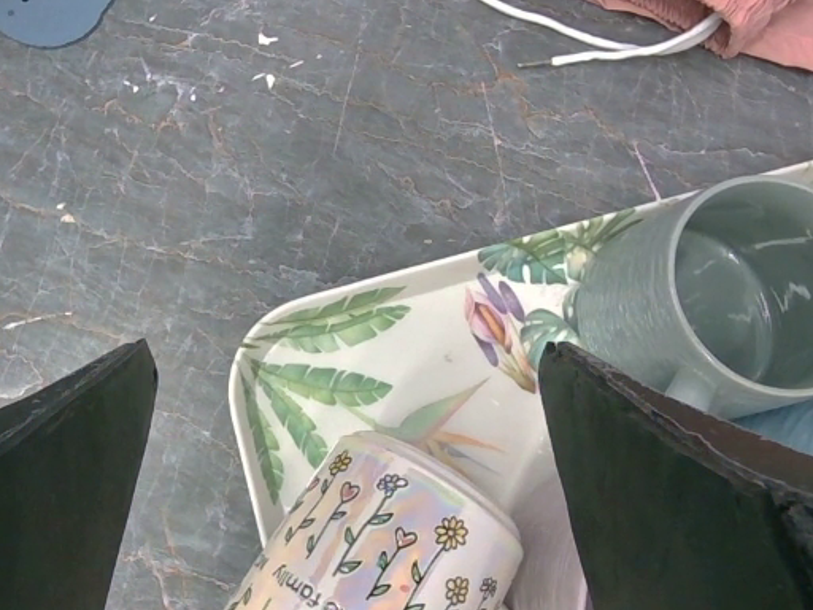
Query: How far is the leaf-patterned tray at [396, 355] from the end effector fingertips? Give it in centimeters.
Result: 19.1
Query: How far ahead, along the approach direction, is the grey-green cup at [732, 304] from the gripper fingers? Give it in centimeters.
Result: 12.1
Query: What is the lateral distance, with direction, from the gripper tips to the flowered cup at [381, 574]? Give it in centimeters. Positive means right.
Result: 1.1
Query: Is the grey-green cup at [732, 304] found on the right side of the jaws from the camera's view? Reply YES or NO.
Result: YES
